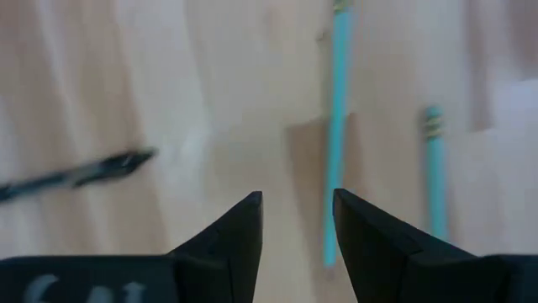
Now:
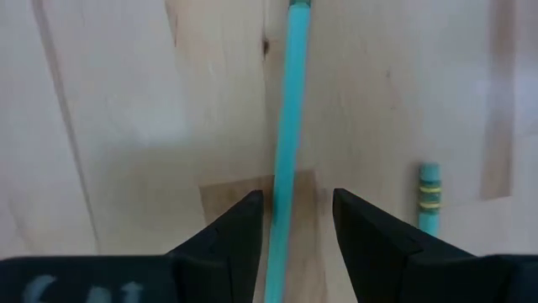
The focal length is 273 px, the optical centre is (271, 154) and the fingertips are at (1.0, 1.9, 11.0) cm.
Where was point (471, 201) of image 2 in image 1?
[465, 132]
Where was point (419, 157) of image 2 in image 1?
[424, 102]
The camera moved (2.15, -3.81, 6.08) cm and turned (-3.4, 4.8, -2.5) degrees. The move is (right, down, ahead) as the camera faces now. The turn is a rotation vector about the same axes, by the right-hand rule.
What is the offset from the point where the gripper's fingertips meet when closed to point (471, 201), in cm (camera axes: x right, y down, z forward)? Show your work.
Match in image 1: (465, 132)
Lens distortion: small
Corrected for the turn = (465, 132) rotated by (3.4, -4.8, 2.5) degrees = (434, 125)
Disparity in y = 125 - 201 = -76 px
Pixels from centre = 125 - 154 = -29 px
Depth = (focal length · move down - pixels from centre · move ahead) / disparity = (273 · (-3.81) - (-29) · 6.08) / (-76) = (-1040.13 - (-176.32)) / (-76) = -863.81 / (-76) = 11.4 cm
Right of the camera = (x - centre x) · depth / focal length = (471 - 271) · 11.4 / 273 = 8.4 cm
Down from the camera = (y - centre y) · depth / focal length = (201 - 154) · 11.4 / 273 = 2.0 cm
From the fingertips = (right, down, depth) - fingertips = (8.4, 2.0, 11.4) - (1.0, 1.9, 11.0) = (7.4, 0.1, 0.4) cm
Between the fingers? no
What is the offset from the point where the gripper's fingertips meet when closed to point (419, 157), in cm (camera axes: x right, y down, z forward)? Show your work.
Match in image 1: (424, 102)
Lens distortion: small
Corrected for the turn = (424, 102) rotated by (3.4, -4.8, 2.5) degrees = (399, 94)
Disparity in y = 94 - 157 = -63 px
Pixels from centre = 94 - 154 = -60 px
Depth = (focal length · move down - pixels from centre · move ahead) / disparity = (273 · (-3.81) - (-60) · 6.08) / (-63) = (-1040.13 - (-364.8)) / (-63) = -675.33 / (-63) = 10.7 cm
Right of the camera = (x - centre x) · depth / focal length = (419 - 271) · 10.7 / 273 = 5.8 cm
Down from the camera = (y - centre y) · depth / focal length = (157 - 154) · 10.7 / 273 = 0.1 cm
From the fingertips = (right, down, depth) - fingertips = (5.8, 0.1, 10.7) - (1.0, 1.9, 11.0) = (4.8, -1.8, -0.3) cm
Between the fingers? maybe
